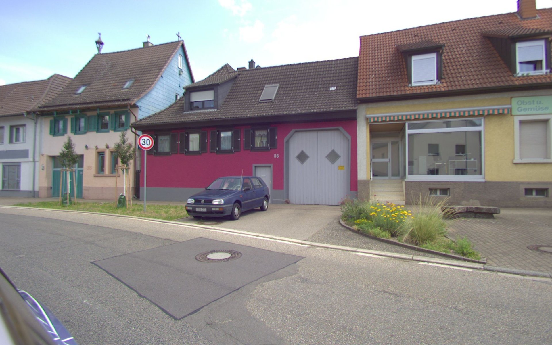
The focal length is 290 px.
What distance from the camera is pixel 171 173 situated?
1684 cm

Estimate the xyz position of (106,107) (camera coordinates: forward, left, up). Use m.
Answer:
(17.86, 10.29, 3.86)

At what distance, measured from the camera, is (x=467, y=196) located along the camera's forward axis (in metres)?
11.8

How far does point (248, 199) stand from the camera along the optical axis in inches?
400

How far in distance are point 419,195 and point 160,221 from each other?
1050cm

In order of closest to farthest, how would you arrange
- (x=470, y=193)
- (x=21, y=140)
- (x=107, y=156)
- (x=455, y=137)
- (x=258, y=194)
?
(x=258, y=194) → (x=470, y=193) → (x=455, y=137) → (x=107, y=156) → (x=21, y=140)

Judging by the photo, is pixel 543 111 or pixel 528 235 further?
pixel 543 111

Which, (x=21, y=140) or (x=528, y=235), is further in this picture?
(x=21, y=140)

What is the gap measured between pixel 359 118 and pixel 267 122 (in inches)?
175

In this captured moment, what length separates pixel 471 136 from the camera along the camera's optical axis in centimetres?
1545

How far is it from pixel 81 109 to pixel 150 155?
5.74 m

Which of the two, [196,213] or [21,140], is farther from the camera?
[21,140]

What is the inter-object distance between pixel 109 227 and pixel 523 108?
1555 centimetres

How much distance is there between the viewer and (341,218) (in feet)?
30.8

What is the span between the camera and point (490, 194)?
11550mm

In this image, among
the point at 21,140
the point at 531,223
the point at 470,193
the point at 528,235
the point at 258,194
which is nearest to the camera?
the point at 528,235

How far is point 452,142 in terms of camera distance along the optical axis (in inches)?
618

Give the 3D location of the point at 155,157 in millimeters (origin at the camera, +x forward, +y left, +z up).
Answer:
(17266, 6976, 804)

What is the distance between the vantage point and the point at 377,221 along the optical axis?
7922mm

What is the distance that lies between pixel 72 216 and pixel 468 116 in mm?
16440

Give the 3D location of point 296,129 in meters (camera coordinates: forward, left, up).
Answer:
(14.46, -1.25, 2.05)

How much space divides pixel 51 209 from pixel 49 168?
357 inches

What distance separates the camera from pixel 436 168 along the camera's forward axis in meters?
13.0
